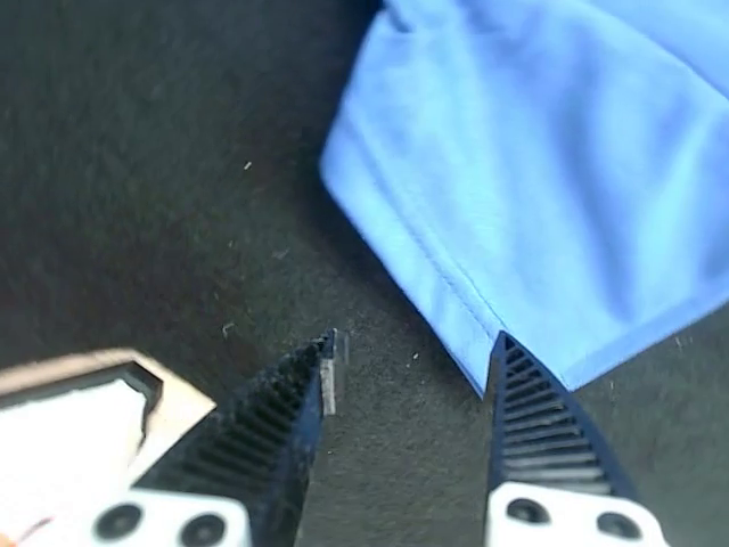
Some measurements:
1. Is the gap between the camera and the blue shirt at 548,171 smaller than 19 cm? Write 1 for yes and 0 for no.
1
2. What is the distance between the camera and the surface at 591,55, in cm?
Approximately 14.2 cm.
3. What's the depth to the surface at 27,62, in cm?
Looks like 13.5 cm.
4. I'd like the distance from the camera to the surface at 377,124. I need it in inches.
That's 5.7 in.
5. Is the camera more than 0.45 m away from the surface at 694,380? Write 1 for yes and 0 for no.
0
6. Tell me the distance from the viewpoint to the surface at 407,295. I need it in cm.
It's about 16.3 cm away.
